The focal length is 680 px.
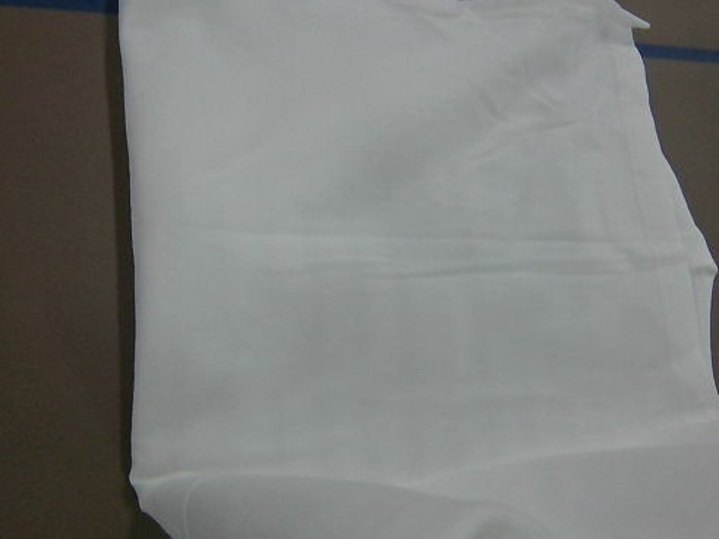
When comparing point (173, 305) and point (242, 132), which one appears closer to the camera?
point (173, 305)

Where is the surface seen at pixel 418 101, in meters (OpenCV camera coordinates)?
(0.033, -0.096, 0.385)

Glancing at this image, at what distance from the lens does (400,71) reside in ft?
1.288

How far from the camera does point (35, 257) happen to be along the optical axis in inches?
12.45

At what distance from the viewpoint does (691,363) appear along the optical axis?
40.8 centimetres

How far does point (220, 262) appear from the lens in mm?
335

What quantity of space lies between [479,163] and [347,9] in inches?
4.72

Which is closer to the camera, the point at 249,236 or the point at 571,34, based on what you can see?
the point at 249,236

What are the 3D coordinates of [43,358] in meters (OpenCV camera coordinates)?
(-0.141, 0.040, 0.308)

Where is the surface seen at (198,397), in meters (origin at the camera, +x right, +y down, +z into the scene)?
(-0.075, 0.059, 0.319)

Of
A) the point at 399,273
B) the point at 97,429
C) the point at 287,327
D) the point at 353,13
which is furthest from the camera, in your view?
the point at 353,13

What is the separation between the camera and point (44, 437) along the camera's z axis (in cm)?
30.1

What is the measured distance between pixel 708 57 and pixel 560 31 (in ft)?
0.407

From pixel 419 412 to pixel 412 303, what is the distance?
57mm

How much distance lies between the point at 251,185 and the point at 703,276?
28.7cm

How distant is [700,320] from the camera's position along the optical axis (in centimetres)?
41.8

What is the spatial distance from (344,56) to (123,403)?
22.1 centimetres

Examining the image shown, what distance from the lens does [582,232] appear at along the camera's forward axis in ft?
1.333

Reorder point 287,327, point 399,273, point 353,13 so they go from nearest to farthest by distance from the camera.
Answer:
point 287,327 < point 399,273 < point 353,13

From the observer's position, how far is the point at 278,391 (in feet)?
1.091

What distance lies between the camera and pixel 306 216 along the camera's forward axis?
0.356m

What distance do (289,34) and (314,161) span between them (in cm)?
8.0

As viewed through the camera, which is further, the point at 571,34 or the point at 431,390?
the point at 571,34
